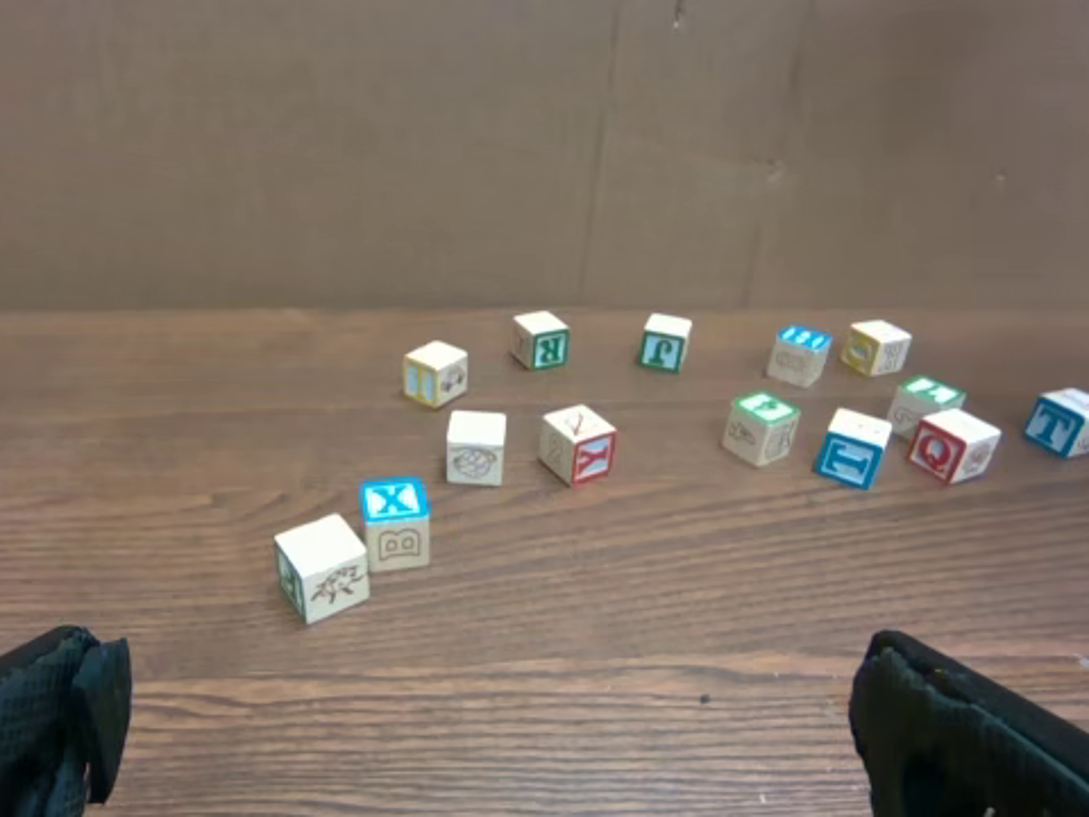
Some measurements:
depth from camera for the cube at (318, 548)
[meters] Around 0.315 meters
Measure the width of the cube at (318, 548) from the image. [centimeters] Around 3.8 centimeters
